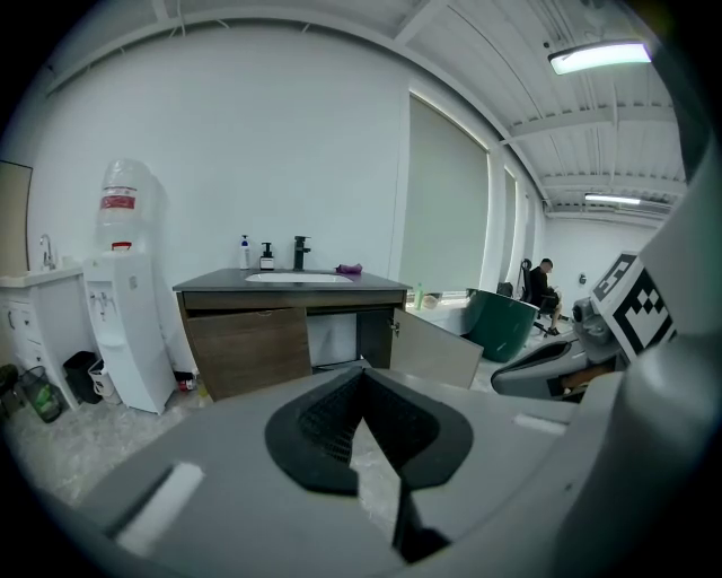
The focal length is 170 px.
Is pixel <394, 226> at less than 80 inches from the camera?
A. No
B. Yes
B.
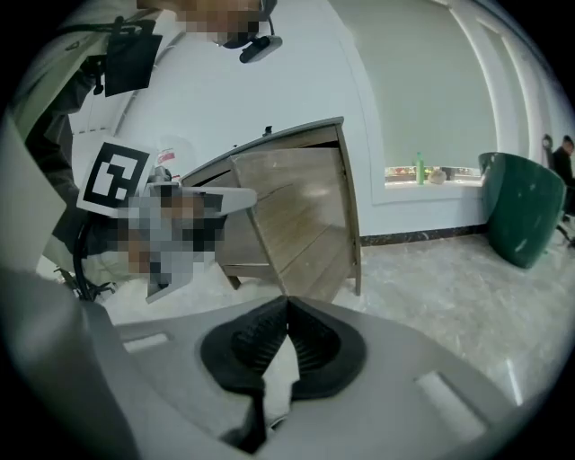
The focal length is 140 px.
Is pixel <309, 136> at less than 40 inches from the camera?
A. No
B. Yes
B.
